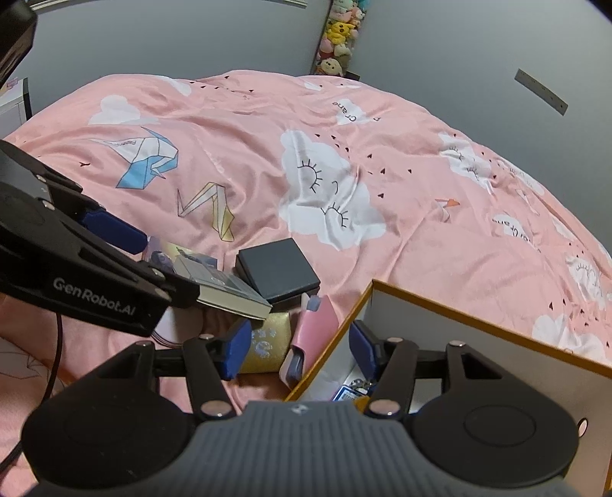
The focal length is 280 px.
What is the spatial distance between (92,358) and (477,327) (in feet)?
1.11

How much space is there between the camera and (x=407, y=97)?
1.81 metres

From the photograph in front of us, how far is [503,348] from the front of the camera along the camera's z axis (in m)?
0.20

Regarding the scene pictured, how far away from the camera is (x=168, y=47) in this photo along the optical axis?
1046mm

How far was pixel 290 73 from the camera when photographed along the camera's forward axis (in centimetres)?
185.6

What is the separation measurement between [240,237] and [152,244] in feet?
0.41

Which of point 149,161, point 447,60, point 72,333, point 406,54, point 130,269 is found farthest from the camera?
point 406,54

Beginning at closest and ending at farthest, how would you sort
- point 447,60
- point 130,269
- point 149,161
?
point 130,269
point 149,161
point 447,60

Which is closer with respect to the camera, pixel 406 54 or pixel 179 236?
pixel 179 236

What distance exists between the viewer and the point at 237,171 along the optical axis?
0.39 m

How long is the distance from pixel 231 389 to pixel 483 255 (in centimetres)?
40.0

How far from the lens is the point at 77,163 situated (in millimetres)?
244

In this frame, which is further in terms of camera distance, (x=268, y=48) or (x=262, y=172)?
(x=268, y=48)

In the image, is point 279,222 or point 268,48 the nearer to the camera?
point 279,222

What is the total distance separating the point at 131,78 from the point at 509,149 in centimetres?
216.8

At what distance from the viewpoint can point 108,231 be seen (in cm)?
16.2

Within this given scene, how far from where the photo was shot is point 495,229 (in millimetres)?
550

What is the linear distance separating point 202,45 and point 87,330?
160.9 centimetres

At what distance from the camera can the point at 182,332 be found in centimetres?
27.7

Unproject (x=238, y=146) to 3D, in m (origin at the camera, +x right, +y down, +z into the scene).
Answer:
(-0.098, -0.174, 0.422)

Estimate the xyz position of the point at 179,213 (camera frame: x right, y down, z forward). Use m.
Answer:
(-0.147, -0.054, 0.325)

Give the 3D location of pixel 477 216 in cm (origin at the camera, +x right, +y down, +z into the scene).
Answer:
(40.7, -9.4, 56.3)

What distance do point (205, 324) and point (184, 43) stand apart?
1.51 metres
